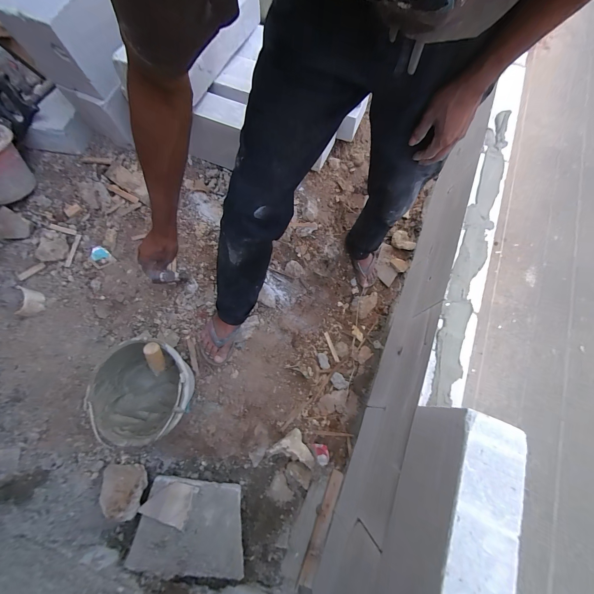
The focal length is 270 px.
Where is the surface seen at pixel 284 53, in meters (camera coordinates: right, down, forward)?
(-0.018, -0.343, 0.379)

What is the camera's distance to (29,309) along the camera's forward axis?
31.11 inches

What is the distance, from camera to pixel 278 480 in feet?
2.94

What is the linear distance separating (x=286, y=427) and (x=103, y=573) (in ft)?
1.87

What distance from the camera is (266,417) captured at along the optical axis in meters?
0.95

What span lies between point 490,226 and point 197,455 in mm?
1128

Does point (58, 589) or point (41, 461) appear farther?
point (41, 461)

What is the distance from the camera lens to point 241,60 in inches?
35.34

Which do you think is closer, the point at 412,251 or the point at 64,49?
the point at 64,49

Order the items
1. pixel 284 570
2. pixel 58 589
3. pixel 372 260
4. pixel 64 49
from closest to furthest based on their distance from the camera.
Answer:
pixel 58 589 < pixel 64 49 < pixel 284 570 < pixel 372 260

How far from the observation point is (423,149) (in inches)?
21.51

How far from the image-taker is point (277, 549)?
83.6 cm

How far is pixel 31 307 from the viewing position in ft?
2.61

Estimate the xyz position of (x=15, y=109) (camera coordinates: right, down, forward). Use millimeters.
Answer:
(-912, -609, 872)

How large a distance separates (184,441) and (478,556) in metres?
0.72

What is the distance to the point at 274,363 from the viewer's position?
954mm

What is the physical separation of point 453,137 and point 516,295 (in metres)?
2.00

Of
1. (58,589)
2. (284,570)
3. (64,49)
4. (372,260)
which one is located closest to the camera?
(58,589)

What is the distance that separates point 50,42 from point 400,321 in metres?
1.30

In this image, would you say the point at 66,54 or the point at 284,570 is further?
the point at 284,570

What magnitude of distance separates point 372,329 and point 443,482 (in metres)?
0.69

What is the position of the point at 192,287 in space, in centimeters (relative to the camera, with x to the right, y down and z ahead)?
(-33.9, -3.0, 87.5)

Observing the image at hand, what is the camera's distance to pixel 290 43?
1.243 feet
